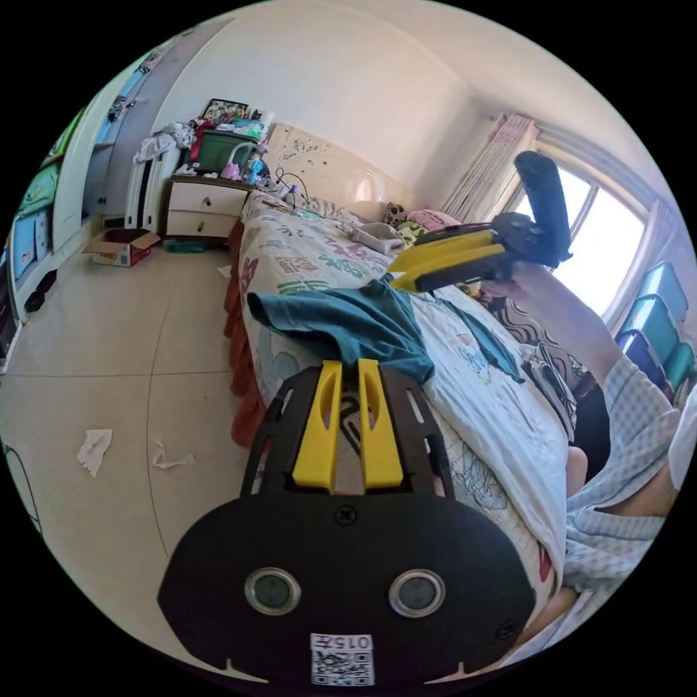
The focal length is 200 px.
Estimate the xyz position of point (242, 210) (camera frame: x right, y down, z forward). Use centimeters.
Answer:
(-75.7, -99.3, 107.4)

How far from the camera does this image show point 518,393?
418 millimetres

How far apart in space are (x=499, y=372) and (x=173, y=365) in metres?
1.058

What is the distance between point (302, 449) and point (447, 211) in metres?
2.848

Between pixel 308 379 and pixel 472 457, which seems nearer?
pixel 308 379

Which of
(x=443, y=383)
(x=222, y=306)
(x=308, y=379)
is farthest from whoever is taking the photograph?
(x=222, y=306)

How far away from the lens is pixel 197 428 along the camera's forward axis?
50.6 cm

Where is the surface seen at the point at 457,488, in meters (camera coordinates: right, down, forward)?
(0.099, 0.126, 0.153)

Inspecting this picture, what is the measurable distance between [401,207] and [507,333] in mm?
1791

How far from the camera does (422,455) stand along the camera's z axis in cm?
6.7

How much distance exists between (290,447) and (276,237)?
1.988 ft

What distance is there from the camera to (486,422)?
0.253 m

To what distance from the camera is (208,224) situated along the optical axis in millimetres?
1031

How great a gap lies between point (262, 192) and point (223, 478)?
1577 mm

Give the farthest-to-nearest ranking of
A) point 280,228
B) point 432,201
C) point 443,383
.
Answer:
point 432,201 → point 280,228 → point 443,383

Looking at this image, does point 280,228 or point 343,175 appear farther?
point 343,175

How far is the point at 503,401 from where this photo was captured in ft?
1.114

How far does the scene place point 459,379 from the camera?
0.312 m

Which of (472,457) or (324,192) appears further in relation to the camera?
(324,192)

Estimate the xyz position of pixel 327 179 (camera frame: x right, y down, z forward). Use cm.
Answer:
(-24.7, -172.6, 156.8)

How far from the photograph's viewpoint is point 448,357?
0.358 meters

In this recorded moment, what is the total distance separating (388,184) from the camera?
183.5 centimetres

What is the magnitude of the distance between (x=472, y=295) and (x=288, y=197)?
165.4 centimetres
